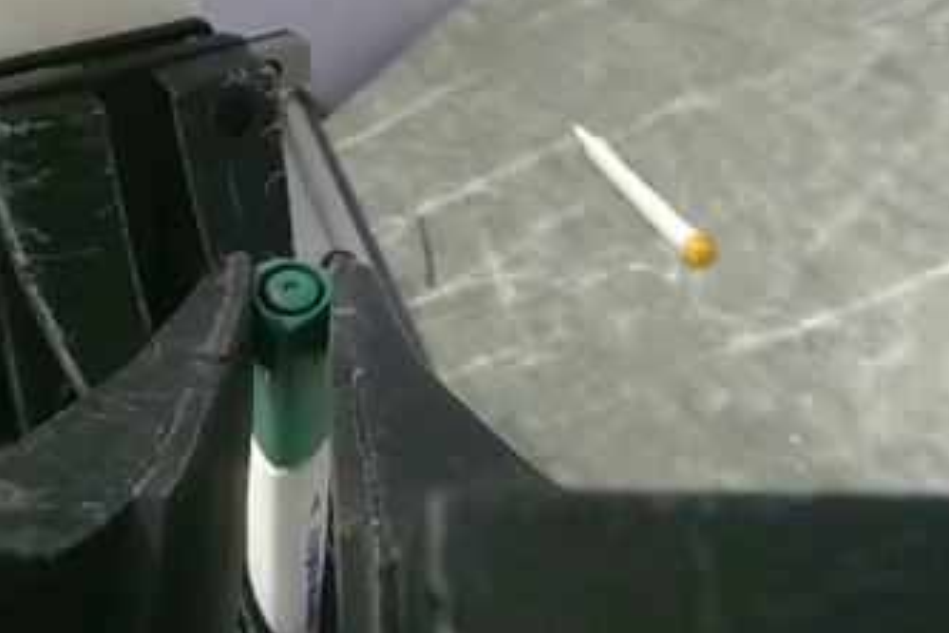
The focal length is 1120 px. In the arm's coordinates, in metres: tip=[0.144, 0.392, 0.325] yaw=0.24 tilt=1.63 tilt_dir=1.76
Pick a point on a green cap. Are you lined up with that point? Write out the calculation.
Green cap: at (294, 409)
Going straight down, the gripper lands at: (292, 293)
Error right in the picture ≈ -0.008 m
Error up in the picture ≈ -0.009 m
Picture right, in the arm's axes = (cos(yaw), sin(yaw)) = (cos(0.24), sin(0.24)) = (0.971, 0.238)
Picture up, in the arm's axes = (-sin(yaw), cos(yaw)) = (-0.238, 0.971)
Move = error right × picture right + error up × picture up = -0.008 × (0.971, 0.238) + (-0.009) × (-0.238, 0.971) = (-0.006, -0.011) m
New position = tip + move = (0.144, 0.392) + (-0.006, -0.011) = (0.138, 0.381) m
Length of the move = √((-0.006)² + (-0.011)²) = 0.013 m
Lined up (within 0.02 m)? 0.013 < 0.02, so yes
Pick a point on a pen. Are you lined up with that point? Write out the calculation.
Pen: at (289, 466)
Going straight down, the gripper lands at: (292, 293)
Error right in the picture ≈ -0.019 m
Error up in the picture ≈ -0.010 m
Picture right, in the arm's axes = (cos(yaw), sin(yaw)) = (cos(0.24), sin(0.24)) = (0.971, 0.238)
Picture up, in the arm's axes = (-sin(yaw), cos(yaw)) = (-0.238, 0.971)
Move = error right × picture right + error up × picture up = -0.019 × (0.971, 0.238) + (-0.010) × (-0.238, 0.971) = (-0.016, -0.014) m
New position = tip + move = (0.144, 0.392) + (-0.016, -0.014) = (0.128, 0.378) m
Length of the move = √((-0.016)² + (-0.014)²) = 0.021 m
Lined up (within 0.02 m)? 0.021 ≥ 0.02, so no
